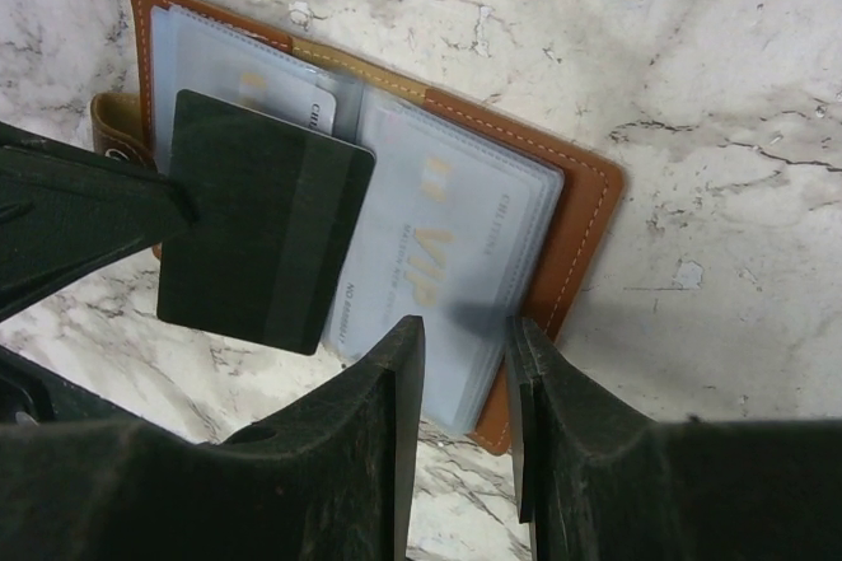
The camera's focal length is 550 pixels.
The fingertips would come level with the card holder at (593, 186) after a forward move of 21 millimeters.
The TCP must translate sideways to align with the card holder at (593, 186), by 33 millimeters right.
